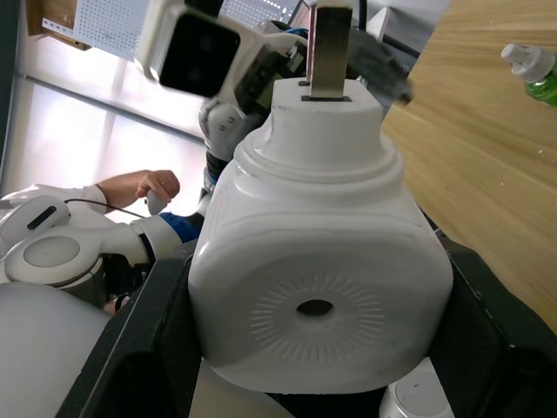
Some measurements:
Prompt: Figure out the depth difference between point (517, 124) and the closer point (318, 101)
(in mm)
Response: 315

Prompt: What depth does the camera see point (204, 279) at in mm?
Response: 66

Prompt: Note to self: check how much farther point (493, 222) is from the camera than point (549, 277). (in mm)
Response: 73

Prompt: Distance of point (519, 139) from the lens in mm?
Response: 377

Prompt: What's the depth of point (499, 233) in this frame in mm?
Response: 359

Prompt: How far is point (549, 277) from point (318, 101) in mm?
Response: 336

